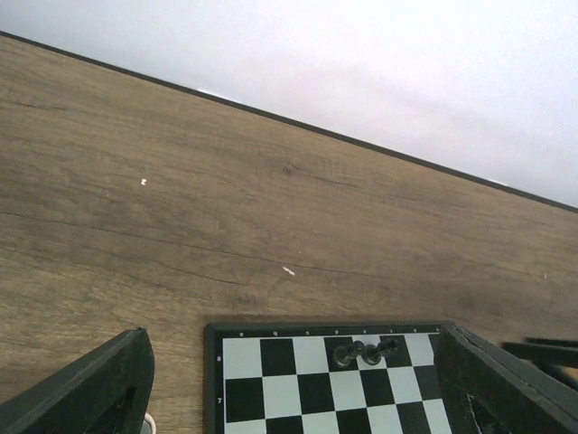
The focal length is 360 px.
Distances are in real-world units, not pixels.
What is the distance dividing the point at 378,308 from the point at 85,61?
47.9cm

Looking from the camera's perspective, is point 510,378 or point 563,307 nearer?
point 510,378

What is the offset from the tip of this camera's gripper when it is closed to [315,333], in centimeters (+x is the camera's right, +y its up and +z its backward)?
(2.1, -7.3, -24.1)

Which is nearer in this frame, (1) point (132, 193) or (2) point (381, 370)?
(2) point (381, 370)

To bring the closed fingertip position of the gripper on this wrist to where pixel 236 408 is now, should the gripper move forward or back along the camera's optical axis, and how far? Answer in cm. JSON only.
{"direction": "forward", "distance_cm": 18.2}

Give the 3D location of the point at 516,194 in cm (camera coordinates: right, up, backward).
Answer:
(43.4, 4.9, -68.0)

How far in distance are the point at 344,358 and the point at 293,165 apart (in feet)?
0.832

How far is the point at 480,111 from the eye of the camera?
541 mm

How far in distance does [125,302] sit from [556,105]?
25.25 inches

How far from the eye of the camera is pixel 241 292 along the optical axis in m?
0.350

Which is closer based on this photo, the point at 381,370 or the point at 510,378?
the point at 510,378

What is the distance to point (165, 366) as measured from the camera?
0.290m

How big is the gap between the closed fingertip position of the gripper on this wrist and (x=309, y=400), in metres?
0.237

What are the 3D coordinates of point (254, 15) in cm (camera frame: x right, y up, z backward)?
(-4.7, 24.8, -42.6)

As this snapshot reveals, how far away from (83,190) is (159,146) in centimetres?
9.9

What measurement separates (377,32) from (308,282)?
1.057ft

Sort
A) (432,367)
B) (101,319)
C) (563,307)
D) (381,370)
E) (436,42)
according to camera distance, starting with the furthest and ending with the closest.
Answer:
(563,307) > (436,42) > (432,367) > (381,370) > (101,319)

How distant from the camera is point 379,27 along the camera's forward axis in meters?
0.438

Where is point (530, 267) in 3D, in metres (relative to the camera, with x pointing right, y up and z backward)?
(0.368, -0.073, -0.541)

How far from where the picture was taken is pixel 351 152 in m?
0.534

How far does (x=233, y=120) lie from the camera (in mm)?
479

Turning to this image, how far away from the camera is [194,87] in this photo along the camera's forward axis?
1.655 feet

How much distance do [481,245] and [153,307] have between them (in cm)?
46.2

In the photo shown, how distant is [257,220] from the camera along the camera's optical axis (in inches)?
15.94

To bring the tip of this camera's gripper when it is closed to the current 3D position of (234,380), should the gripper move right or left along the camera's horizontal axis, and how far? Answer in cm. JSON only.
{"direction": "left", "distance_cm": 4.8}

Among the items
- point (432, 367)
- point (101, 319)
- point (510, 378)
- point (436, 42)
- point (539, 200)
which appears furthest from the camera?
point (539, 200)

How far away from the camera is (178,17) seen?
16.82 inches
